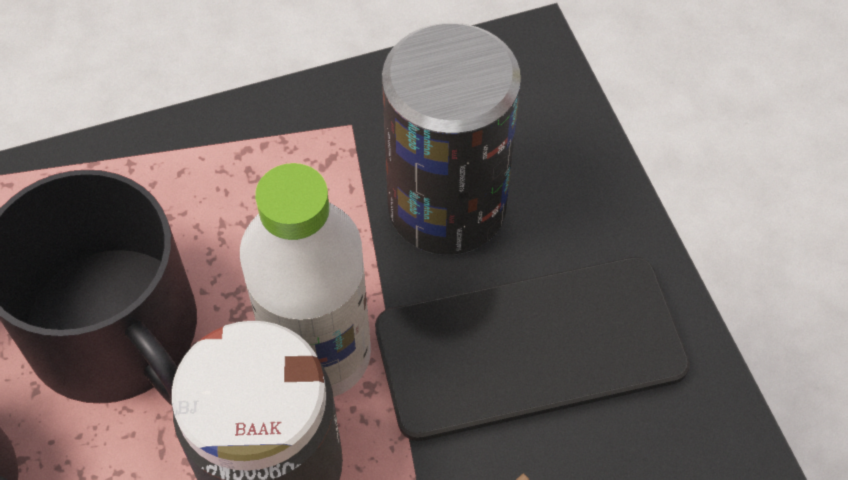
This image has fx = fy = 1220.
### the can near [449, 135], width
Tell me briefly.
Around 2.5 in across.

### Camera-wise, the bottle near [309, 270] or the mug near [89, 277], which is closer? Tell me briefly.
the bottle

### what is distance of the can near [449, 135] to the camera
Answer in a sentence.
I'd say 22.3 in.

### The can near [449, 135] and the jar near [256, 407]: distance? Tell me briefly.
About 6.0 in apart.

